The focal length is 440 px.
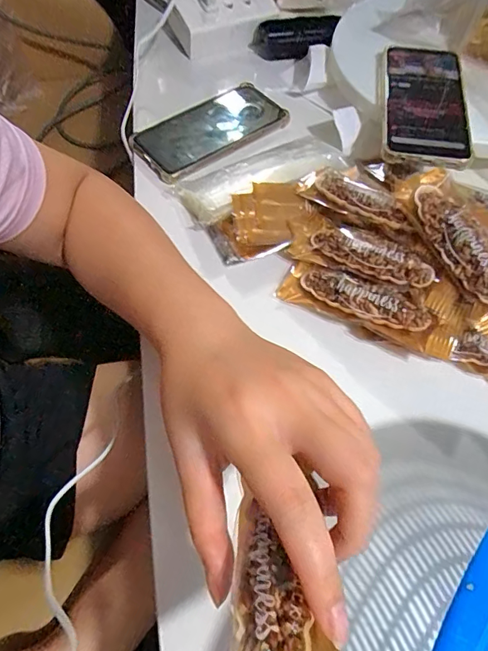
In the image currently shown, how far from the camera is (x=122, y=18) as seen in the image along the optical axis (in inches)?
35.87

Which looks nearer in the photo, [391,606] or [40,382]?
[391,606]

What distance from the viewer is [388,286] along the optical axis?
338mm

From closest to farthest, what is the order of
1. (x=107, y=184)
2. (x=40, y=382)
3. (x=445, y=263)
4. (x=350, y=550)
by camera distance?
1. (x=350, y=550)
2. (x=445, y=263)
3. (x=107, y=184)
4. (x=40, y=382)

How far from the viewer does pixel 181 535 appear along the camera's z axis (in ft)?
0.924

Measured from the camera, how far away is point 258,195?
39.1cm

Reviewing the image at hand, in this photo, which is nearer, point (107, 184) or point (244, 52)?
point (107, 184)

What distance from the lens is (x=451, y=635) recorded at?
0.166 metres

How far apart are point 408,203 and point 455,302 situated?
0.283 feet

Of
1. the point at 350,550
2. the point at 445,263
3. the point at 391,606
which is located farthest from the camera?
the point at 445,263

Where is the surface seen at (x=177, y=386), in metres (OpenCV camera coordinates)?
(-0.032, 0.030, 0.213)

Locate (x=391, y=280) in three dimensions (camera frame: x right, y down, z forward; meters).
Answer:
(0.114, -0.035, 0.339)

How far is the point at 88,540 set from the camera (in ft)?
1.662

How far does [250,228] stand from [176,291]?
0.436 feet

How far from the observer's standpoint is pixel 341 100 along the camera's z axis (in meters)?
0.484

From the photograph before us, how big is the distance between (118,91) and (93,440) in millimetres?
813

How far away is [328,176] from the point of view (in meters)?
0.394

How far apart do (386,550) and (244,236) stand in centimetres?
25.9

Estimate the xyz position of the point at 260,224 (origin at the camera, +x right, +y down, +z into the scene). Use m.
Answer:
(0.015, -0.087, 0.383)

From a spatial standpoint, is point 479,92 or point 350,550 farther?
point 479,92

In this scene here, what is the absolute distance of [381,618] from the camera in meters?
0.258

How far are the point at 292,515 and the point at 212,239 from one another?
0.290 m

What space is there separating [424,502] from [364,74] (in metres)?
0.435
